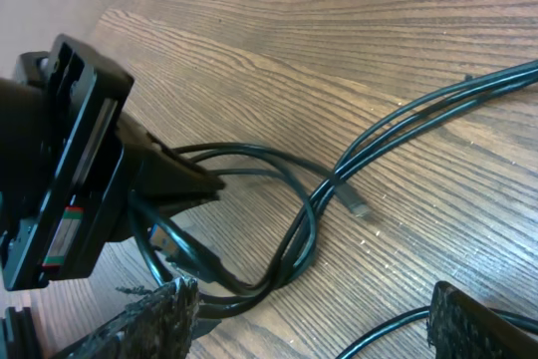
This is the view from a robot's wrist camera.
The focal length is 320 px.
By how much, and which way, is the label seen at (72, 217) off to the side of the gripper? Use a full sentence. Taken left-right from the claw, the label seen at (72, 217) is located 4.0 in left.
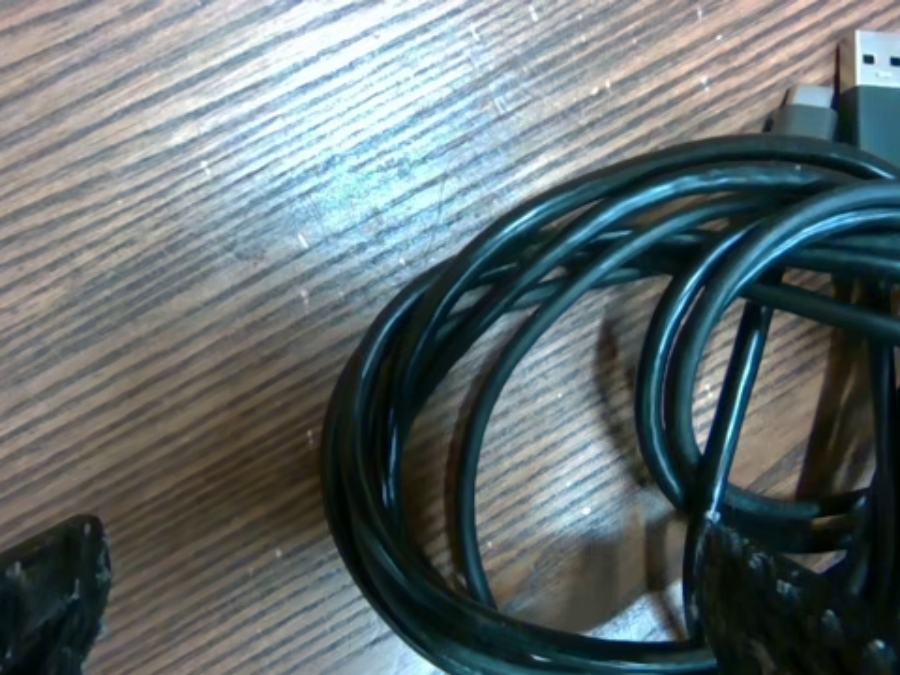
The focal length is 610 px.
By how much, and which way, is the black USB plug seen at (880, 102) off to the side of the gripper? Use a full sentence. Taken left-right from the claw, the black USB plug seen at (880, 102) is located 3.8 in right.
